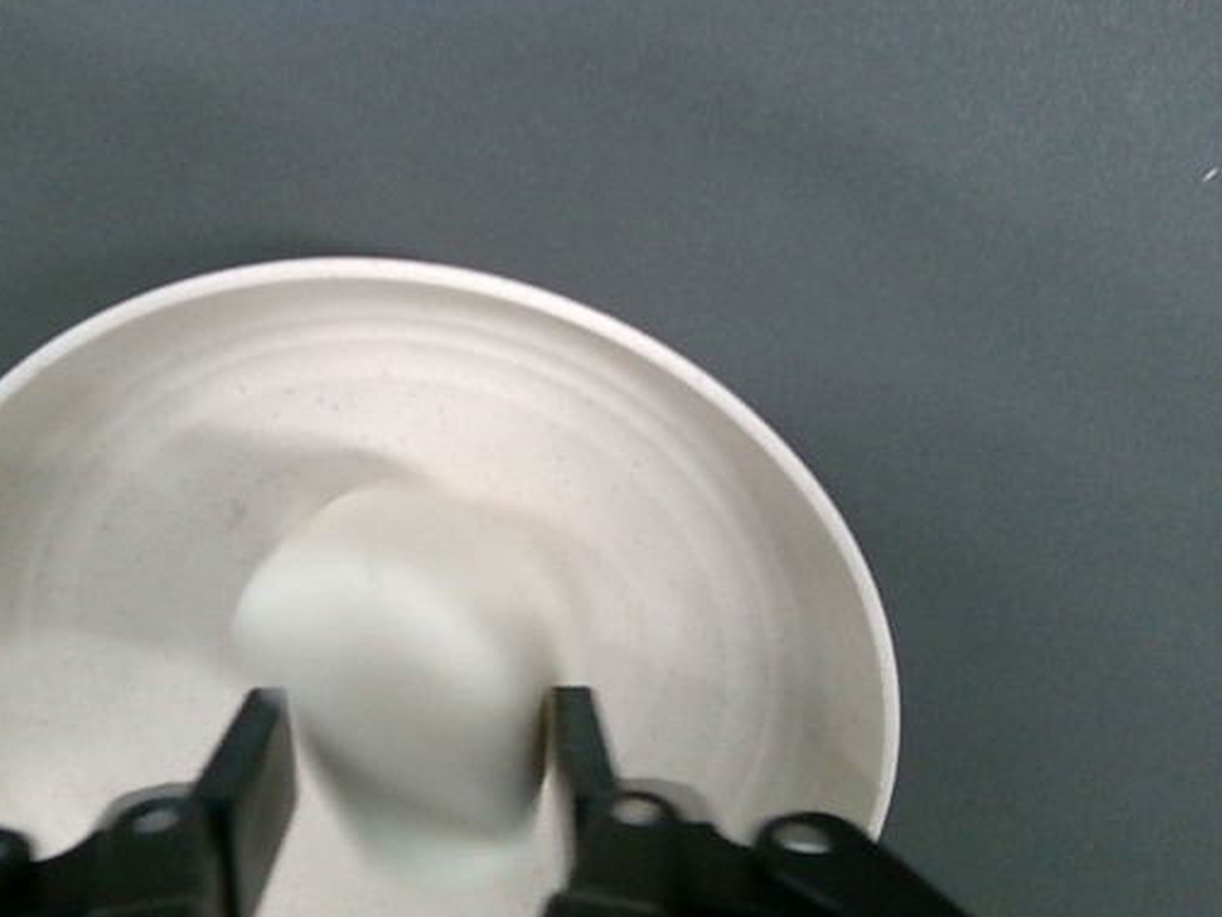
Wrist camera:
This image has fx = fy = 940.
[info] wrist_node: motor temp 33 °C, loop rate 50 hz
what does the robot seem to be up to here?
it seems to be picking up or putting down a rounded white object in a cream dish.
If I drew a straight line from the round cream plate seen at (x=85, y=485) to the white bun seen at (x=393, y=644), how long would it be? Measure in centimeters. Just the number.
6.9
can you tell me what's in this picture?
a black two-fingered gripper is around a smooth, rounded white object over a round cream dish on a dark grey surface.
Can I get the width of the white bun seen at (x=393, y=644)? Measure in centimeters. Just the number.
5.7
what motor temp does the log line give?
33 °c
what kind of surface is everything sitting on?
it's a plain dark grey surface.
